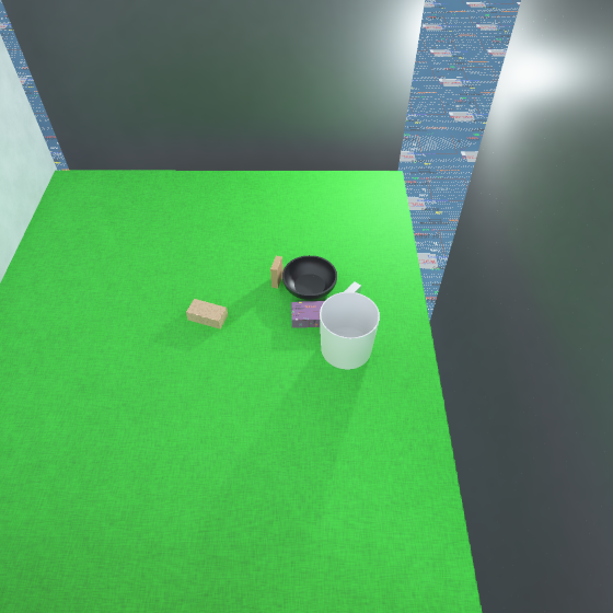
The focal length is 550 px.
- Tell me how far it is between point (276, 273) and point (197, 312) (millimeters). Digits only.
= 182
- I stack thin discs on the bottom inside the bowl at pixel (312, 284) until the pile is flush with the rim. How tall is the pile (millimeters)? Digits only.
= 33
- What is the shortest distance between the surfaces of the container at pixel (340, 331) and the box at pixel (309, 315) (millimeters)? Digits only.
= 8
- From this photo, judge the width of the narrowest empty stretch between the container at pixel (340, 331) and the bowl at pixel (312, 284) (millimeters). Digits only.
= 70
